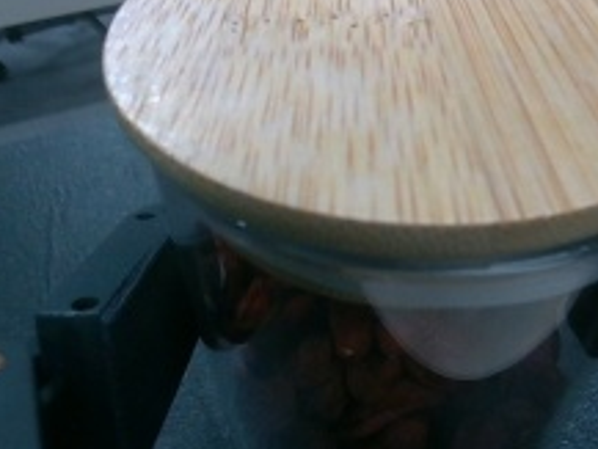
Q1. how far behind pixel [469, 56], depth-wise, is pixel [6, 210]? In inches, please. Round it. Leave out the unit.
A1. 6

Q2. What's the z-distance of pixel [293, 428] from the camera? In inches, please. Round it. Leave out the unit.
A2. 3

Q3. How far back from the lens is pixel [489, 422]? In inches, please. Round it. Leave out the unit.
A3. 3

